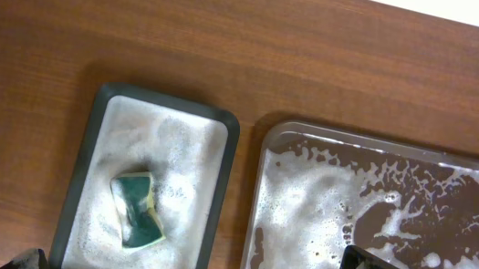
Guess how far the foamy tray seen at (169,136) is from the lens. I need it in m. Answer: approximately 0.410 m
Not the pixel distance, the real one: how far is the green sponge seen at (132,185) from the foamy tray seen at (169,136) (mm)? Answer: approximately 87 mm
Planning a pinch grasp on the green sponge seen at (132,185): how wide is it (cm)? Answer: approximately 4.5 cm
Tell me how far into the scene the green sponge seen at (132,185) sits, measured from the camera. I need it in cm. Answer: approximately 36.7 cm
